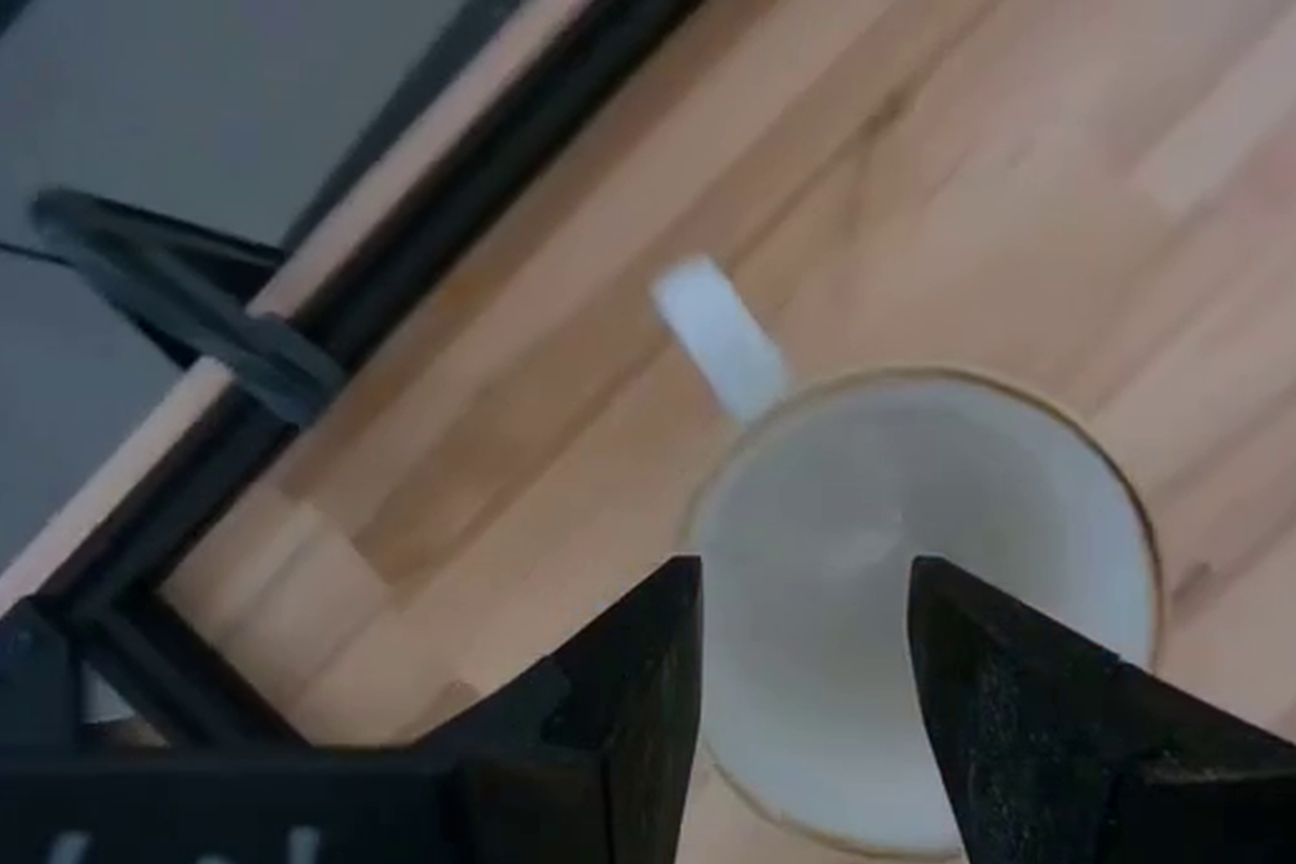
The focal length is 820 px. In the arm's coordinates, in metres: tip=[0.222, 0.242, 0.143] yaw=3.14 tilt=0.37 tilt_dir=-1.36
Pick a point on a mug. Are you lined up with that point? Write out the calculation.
Mug: pixel (895, 463)
Spot straight below the gripper: (820, 526)
Error right in the image ≈ 0.014 m
Error up in the image ≈ 0.019 m
Image right, in the arm's axes = (cos(yaw), sin(yaw)) = (cos(3.14), sin(3.14)) = (-1.000, 0.002)
Image up, in the arm's axes = (-sin(yaw), cos(yaw)) = (-0.002, -1.000)
Move = error right × image right + error up × image up = 0.014 × (-1.000, 0.002) + 0.019 × (-0.002, -1.000) = (-0.014, -0.019) m
New position = tip + move = (0.222, 0.242) + (-0.014, -0.019) = (0.208, 0.223) m
Distance to move = √((-0.014)² + (-0.019)²) = 0.024 m
Lined up (within 0.02 m)? 0.024 ≥ 0.02, so no
